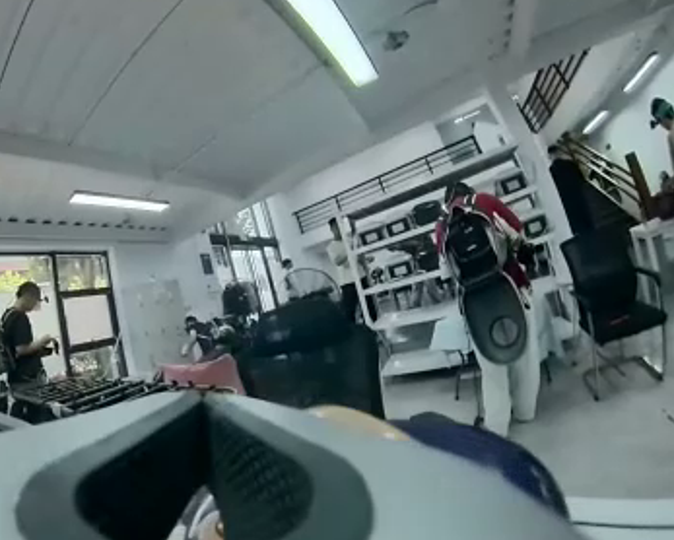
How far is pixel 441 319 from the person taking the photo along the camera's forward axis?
8.749 feet

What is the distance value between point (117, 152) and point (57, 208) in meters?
1.40

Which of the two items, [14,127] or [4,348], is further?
[4,348]

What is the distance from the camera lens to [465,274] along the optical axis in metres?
1.78

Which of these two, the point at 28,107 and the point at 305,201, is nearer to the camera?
the point at 28,107

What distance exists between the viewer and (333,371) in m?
1.07

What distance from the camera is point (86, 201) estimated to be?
6.749 ft

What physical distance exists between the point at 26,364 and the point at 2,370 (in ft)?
0.69

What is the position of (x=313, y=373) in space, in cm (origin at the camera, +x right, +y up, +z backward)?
(-6.8, -37.2, -105.8)

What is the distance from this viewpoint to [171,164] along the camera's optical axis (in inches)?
105.09

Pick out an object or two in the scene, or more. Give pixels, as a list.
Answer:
- cooker (500, 455)

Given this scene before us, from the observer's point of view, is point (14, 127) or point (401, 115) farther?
point (401, 115)

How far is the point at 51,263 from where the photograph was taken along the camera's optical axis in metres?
2.76

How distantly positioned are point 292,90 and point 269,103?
0.24 metres

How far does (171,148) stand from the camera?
2419 mm

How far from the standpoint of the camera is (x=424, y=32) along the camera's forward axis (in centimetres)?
223.6

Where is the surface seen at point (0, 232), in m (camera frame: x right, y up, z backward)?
(-3.934, 0.436, -1.954)

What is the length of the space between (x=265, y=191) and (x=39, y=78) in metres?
3.12
